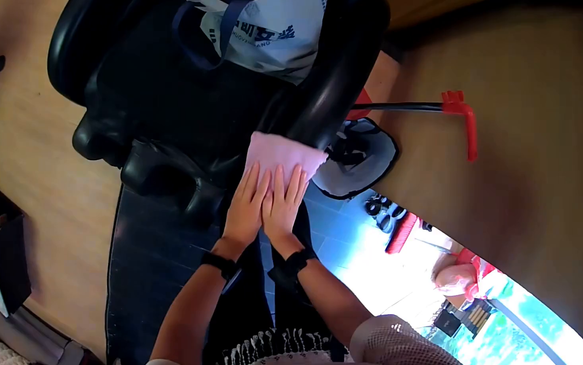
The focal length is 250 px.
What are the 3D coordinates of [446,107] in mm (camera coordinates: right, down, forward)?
(330, -155, 422)

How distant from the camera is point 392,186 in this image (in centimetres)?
91.3

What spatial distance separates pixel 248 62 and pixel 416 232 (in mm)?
1431

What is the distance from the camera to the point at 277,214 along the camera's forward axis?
0.476m

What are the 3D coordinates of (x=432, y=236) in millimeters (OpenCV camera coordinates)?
(991, 367, 1468)

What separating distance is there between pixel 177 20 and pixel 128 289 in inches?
57.12

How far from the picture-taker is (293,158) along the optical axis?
0.449 m

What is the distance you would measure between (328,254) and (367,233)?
0.254 metres

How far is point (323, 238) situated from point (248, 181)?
85.8 centimetres

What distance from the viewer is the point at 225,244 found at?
0.428 meters

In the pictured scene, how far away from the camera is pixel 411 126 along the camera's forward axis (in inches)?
40.35

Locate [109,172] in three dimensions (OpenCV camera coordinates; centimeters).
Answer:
(-88.1, -4.8, 94.6)

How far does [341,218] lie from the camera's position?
1240 millimetres

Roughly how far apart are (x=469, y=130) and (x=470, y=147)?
0.036 meters

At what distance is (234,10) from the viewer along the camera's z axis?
28.1 centimetres

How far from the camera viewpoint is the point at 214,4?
0.332m

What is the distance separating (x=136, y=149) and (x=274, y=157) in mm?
453

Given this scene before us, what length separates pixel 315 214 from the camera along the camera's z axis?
1163mm
